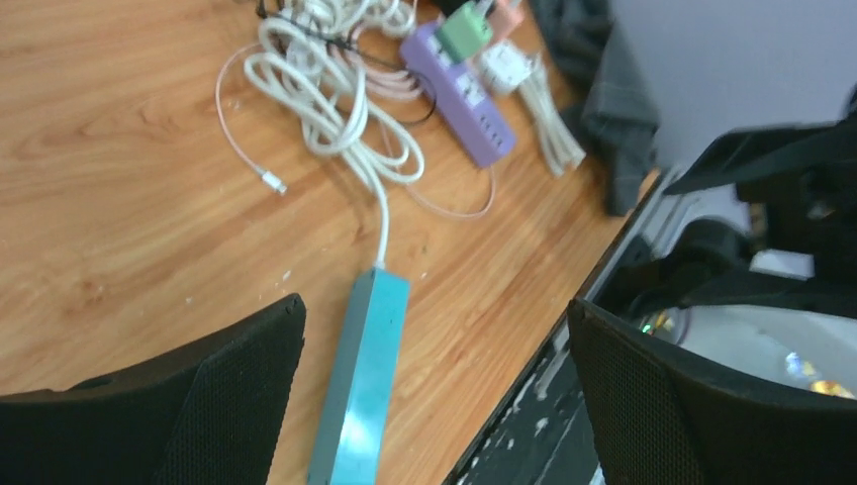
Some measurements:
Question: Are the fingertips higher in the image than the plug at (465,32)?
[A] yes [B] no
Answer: [B] no

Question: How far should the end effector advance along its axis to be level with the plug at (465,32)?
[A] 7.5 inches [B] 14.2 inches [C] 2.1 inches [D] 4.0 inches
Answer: [B] 14.2 inches

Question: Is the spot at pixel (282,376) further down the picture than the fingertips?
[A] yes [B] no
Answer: [A] yes

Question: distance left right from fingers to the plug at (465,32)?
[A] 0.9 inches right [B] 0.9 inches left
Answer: [A] 0.9 inches right

